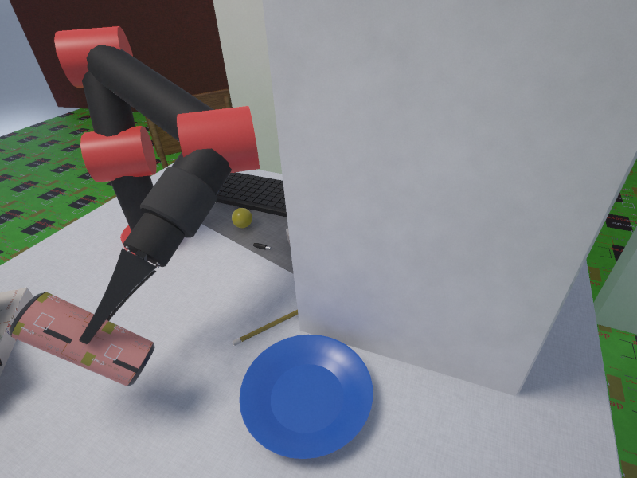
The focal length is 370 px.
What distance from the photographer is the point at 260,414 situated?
0.453 meters

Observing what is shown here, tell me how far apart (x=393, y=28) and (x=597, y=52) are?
140 mm

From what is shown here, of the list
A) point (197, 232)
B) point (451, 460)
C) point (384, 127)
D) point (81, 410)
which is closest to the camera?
point (384, 127)

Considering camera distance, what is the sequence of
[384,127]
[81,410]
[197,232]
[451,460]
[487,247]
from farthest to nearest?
[197,232] > [81,410] > [451,460] > [487,247] > [384,127]

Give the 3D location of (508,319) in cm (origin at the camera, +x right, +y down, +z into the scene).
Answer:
(20.7, 8.8, 40.5)

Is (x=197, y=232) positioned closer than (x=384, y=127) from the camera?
No

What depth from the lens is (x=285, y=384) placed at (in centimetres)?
49.2

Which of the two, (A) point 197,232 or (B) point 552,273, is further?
(A) point 197,232

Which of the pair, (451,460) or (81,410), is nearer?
(451,460)

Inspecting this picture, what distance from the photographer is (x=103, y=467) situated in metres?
0.424

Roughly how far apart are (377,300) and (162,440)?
30.8 centimetres

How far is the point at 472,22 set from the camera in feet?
0.875

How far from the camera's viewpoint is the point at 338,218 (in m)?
0.416

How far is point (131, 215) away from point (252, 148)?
13.46 inches

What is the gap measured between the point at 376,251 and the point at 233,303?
302 millimetres

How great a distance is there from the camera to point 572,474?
0.397m

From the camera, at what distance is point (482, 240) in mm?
363

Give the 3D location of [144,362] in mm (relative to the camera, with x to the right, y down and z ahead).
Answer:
(-193, 136, 413)

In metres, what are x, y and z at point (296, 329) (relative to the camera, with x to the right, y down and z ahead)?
(-0.034, 0.138, 0.570)

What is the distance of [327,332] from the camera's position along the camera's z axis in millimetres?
544

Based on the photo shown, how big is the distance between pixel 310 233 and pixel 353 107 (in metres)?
0.162

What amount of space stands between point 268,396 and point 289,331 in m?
0.109

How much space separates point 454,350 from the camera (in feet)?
1.522
